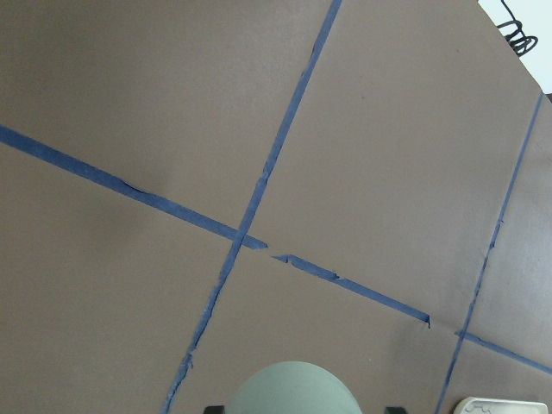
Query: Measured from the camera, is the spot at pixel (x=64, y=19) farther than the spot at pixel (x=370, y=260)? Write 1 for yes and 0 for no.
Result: 0
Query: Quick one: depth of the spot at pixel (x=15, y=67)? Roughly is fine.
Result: About 256 mm
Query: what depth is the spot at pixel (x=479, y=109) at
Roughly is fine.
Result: About 538 mm
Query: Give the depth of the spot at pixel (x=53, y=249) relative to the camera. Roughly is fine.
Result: About 276 mm
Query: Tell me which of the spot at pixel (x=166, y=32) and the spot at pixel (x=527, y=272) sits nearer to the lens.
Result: The spot at pixel (x=166, y=32)
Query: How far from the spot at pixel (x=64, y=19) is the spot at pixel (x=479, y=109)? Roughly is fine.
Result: About 495 mm
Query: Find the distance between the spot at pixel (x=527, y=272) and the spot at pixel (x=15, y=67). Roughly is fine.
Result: About 730 mm
